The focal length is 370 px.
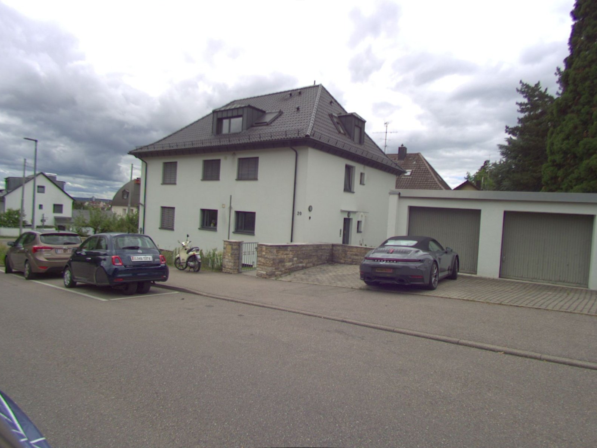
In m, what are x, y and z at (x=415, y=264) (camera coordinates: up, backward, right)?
(-0.93, -8.71, 2.75)

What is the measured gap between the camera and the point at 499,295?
28.4 feet

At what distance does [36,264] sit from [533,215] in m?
15.7

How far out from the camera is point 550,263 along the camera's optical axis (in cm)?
1140

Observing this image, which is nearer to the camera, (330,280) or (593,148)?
(330,280)

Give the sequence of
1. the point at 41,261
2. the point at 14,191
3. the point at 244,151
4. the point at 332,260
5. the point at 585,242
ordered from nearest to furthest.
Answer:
the point at 585,242 < the point at 41,261 < the point at 332,260 < the point at 244,151 < the point at 14,191

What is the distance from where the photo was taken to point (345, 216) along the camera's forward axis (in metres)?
20.3

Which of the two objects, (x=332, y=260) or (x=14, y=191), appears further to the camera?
(x=14, y=191)

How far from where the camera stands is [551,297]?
871cm

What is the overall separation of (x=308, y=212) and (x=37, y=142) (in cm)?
1449

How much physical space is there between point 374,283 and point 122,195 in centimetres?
7257

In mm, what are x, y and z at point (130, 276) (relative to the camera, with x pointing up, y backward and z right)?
(-1212, -8831, -3972)

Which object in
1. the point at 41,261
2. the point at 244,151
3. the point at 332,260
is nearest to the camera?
the point at 41,261

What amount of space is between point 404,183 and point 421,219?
21140 millimetres

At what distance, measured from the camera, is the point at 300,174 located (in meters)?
17.3

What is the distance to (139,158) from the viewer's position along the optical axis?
24.7 m

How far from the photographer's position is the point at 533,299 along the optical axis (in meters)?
8.21

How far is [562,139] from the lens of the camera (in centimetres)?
2665

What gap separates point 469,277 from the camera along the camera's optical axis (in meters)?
12.1

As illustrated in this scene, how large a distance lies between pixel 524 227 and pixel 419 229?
3223 mm

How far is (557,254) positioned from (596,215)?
149 cm

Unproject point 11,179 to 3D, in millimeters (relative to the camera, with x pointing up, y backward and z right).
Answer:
(6217, -53394, -40886)

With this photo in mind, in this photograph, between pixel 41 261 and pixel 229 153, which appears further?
pixel 229 153
